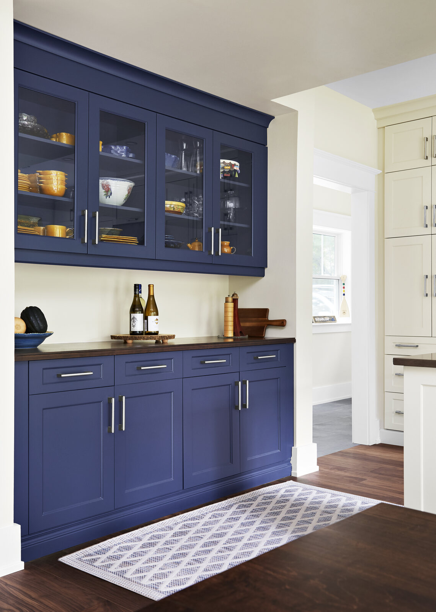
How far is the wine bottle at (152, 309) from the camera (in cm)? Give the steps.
Edges: (151, 284), (151, 335)
Real span ≈ 30.7 cm
Span in pixels = 335 - 284 = 51 px
Focal length ≈ 550 px
Depth = focal length · real span / span in pixels = 550 · 30.7 / 51 = 331.1 cm
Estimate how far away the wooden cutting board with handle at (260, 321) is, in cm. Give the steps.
Edges: (240, 322), (286, 322)
Real span ≈ 33.1 cm
Span in pixels = 286 - 240 = 46 px
Depth = focal length · real span / span in pixels = 550 · 33.1 / 46 = 395.8 cm
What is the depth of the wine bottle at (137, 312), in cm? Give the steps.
Edges: (136, 283), (136, 335)
Real span ≈ 30.1 cm
Span in pixels = 335 - 283 = 52 px
Depth = focal length · real span / span in pixels = 550 · 30.1 / 52 = 318.4 cm
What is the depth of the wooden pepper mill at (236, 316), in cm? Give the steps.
Edges: (232, 294), (239, 336)
Real span ≈ 29.9 cm
Span in pixels = √((239 - 232)² + (336 - 294)²) = 43 px
Depth = focal length · real span / span in pixels = 550 · 29.9 / 43 = 382.4 cm
